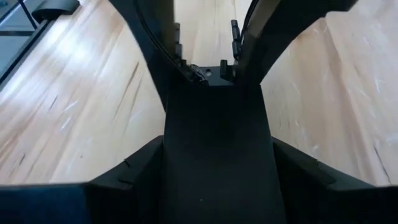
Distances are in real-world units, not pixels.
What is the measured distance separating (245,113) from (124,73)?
143 mm

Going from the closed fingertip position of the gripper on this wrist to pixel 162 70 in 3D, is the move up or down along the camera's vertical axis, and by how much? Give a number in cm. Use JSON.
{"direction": "up", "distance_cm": 3.8}

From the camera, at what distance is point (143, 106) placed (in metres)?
0.171

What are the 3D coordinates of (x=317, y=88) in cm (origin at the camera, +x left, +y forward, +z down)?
(-9.9, 16.6, -1.8)

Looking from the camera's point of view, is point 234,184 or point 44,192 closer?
point 44,192

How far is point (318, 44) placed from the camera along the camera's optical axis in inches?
7.68

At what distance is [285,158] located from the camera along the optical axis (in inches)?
3.11

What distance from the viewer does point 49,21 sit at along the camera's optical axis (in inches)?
10.21

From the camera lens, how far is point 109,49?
0.716 feet

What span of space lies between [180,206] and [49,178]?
119 millimetres

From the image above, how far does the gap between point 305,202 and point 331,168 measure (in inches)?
0.57

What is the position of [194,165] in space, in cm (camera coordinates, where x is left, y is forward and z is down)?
(0.2, 8.3, 2.2)

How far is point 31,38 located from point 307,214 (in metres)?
0.315

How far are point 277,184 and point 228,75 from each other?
62mm

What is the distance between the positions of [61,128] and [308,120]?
196 millimetres

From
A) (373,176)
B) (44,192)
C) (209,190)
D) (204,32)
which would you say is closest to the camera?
(44,192)

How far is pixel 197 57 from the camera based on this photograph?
19.9 cm

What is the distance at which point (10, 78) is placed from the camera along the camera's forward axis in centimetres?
20.5

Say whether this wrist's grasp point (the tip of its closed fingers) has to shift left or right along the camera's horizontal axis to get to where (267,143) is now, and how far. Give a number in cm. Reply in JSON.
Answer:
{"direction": "right", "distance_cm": 2.0}

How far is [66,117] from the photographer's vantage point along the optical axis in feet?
0.558

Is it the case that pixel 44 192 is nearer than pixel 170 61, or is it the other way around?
pixel 44 192

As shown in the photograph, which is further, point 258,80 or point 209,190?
point 258,80

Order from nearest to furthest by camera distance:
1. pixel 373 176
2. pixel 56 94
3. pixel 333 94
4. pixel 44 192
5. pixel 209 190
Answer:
pixel 44 192, pixel 209 190, pixel 373 176, pixel 333 94, pixel 56 94

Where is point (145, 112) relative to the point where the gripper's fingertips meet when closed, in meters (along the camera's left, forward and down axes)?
(0.055, 0.058, -0.018)

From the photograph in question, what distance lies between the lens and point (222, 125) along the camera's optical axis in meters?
0.092

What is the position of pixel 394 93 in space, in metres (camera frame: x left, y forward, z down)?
(-0.155, 0.157, -0.014)

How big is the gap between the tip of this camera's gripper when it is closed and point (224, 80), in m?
0.036
